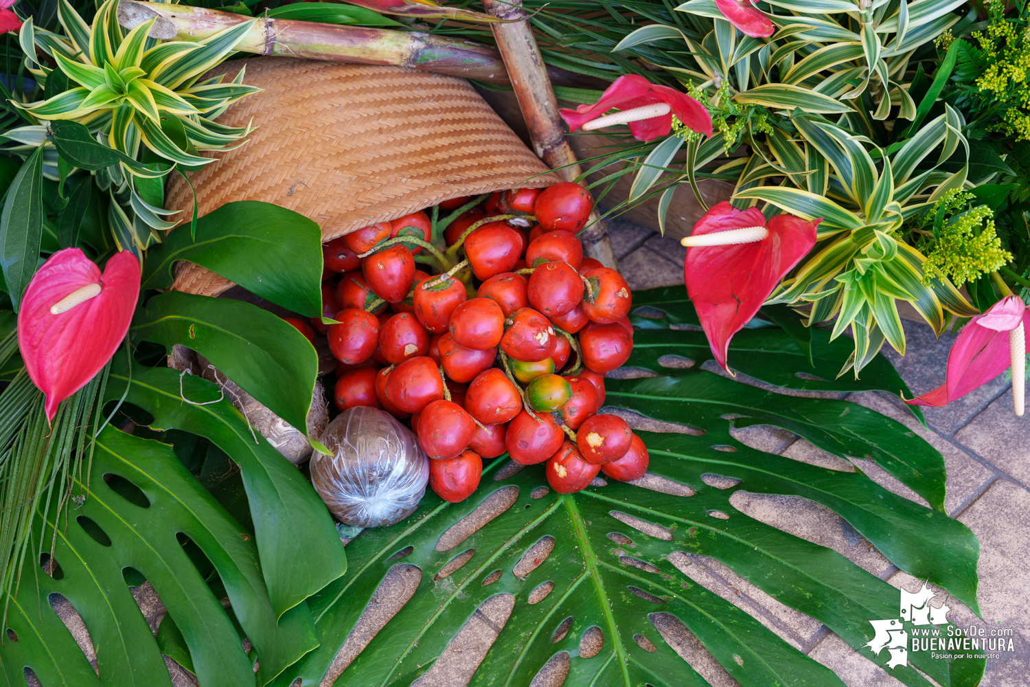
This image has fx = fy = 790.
How wide is the coconut wrapped in plastic seen at (370,468), so I know how far to open the claw?

about 9.2 cm

Give me the width of the red palm fruit cluster seen at (486,335), please.

about 26.1 cm

How much does the pink anthurium flower seen at (75,321) measure along its longest side?

about 13.1 cm

Next: the pink anthurium flower seen at (75,321) or the woven basket seen at (351,148), which is closer to the camera?

the pink anthurium flower

I'd like to know the distance between the variegated dracaena plant seen at (861,226) and the pink anthurium flower seen at (75,321).

about 58.5 cm

Can you estimate how far the coconut wrapped in plastic seen at (370,468) is from the monstera leaf seen at (261,475)?

about 8.4 cm

